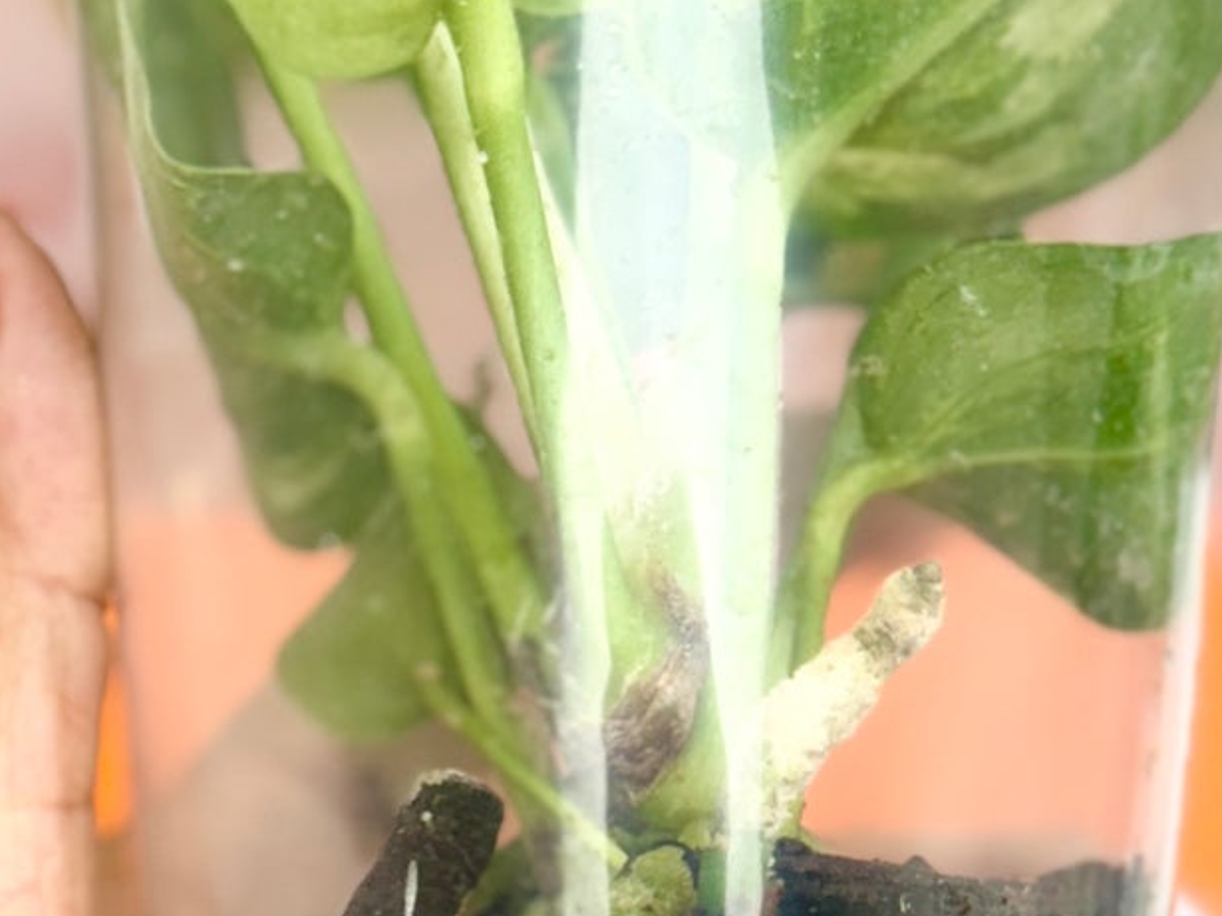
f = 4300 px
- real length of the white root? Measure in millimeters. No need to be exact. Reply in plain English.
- Probably 23 millimeters.
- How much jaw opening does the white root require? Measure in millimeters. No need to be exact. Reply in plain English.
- Probably around 6 millimeters.
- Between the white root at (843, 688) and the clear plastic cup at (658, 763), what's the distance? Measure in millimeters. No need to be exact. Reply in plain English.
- Around 16 millimeters.
